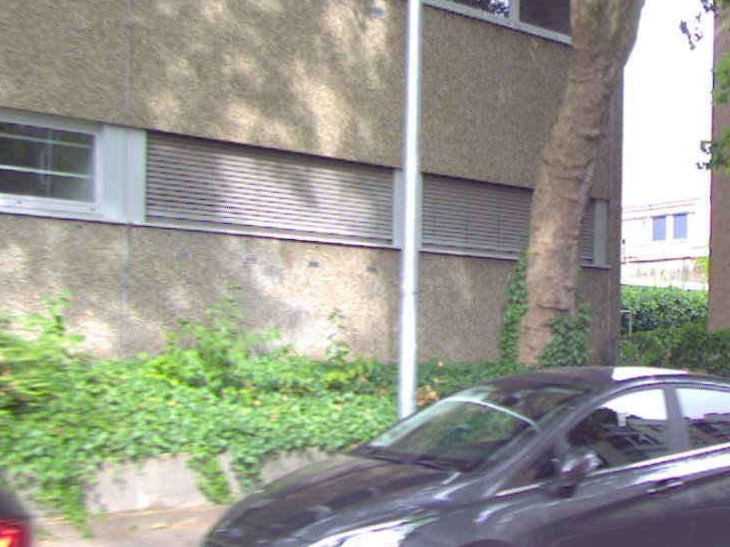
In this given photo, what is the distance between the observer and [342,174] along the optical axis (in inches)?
604

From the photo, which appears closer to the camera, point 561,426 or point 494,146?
point 561,426

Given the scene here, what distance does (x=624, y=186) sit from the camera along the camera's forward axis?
18186 mm

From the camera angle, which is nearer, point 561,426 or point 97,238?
point 561,426

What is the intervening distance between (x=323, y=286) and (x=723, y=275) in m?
11.0

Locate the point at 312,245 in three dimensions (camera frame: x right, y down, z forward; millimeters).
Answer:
(-700, -380, 14845)

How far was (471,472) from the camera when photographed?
4.62 meters

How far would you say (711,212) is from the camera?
22015 mm

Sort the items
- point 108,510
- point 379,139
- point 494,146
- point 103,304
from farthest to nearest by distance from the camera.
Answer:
point 494,146
point 379,139
point 103,304
point 108,510

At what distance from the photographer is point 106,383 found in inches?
369

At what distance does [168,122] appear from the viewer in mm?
13902

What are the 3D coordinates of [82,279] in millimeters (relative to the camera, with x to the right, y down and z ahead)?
(-3426, 102, 13253)

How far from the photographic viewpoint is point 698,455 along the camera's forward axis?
531 cm

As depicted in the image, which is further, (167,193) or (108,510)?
(167,193)

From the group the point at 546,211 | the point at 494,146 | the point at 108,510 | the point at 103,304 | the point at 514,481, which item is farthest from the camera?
the point at 494,146

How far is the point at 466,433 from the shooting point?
17.0 ft

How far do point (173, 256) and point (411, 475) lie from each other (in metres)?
9.56

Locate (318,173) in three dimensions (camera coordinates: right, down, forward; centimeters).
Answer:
(-63, -141, 1514)

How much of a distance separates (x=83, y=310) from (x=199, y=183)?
2288 millimetres

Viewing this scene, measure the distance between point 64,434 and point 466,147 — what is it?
9.86 m

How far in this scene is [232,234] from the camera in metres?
14.3

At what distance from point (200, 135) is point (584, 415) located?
10.1 m

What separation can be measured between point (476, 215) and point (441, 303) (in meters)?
1.63
